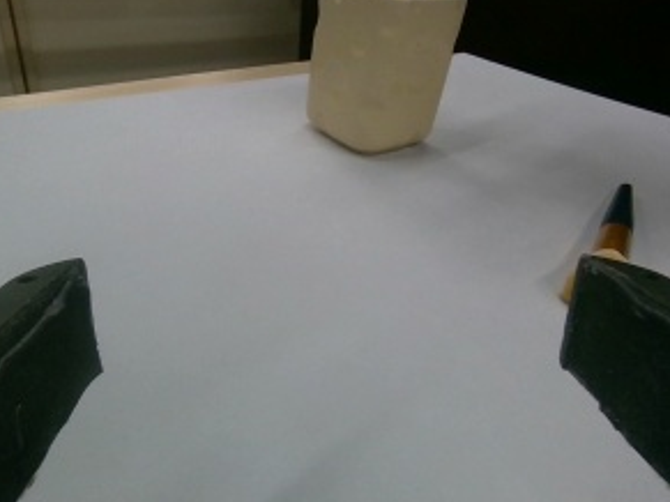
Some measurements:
Prompt: between the spot at pixel (376,12) and the spot at pixel (90,404) which is further from camera
Response: spot at pixel (376,12)

Prompt: between the spot at pixel (33,256) and the spot at pixel (344,44) which is further from camera
Response: spot at pixel (344,44)

Prompt: between the spot at pixel (445,328) and the cup near (383,61) which is further from camera
Response: cup near (383,61)

Prompt: Depth of the spot at pixel (369,54) from the viewer? Give it in mm.
Response: 330

Prompt: Give me the range from the camera to the spot at pixel (364,19). Give it in mm.
Response: 323

